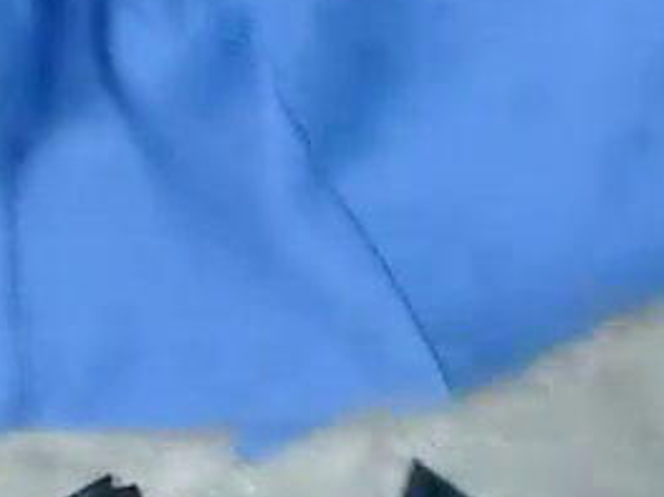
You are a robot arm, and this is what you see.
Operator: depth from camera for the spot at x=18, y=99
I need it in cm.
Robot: 21.1 cm
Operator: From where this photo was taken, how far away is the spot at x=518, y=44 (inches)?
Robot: 8.7 in
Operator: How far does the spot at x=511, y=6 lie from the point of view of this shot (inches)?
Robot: 8.7 in
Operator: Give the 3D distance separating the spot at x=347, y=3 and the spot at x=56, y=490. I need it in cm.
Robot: 11.5 cm
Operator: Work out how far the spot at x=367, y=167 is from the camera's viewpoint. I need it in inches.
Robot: 8.8 in
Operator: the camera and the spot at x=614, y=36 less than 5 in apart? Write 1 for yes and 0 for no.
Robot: 0
